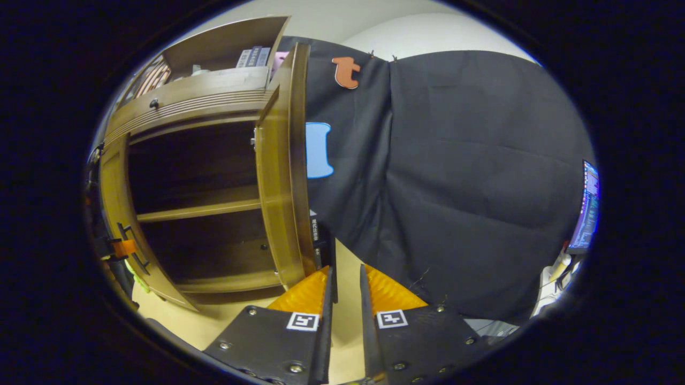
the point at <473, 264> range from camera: 560 mm.
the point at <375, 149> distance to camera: 918 mm.
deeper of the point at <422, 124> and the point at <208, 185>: The point at <422, 124>.
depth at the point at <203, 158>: 422 mm.
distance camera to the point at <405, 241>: 926 mm.
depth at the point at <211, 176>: 451 mm.
